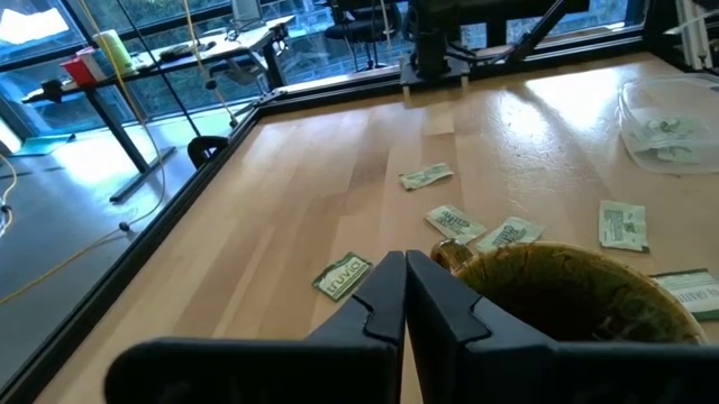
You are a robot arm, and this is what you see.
i need the depth for the mug @ column 567, row 294 Answer: Roughly 0.18 m
Is the spot at pixel column 73, row 196 more distant from the camera than 5 m? Answer: No
What's the depth to the spot at pixel column 211, row 327? Answer: Roughly 0.34 m
Where along the depth axis is the spot at pixel column 148, row 64, counting from the camera? Answer: Roughly 2.12 m
What's the distance to the spot at pixel column 52, row 286 from the camera position? Answer: Roughly 2.10 m
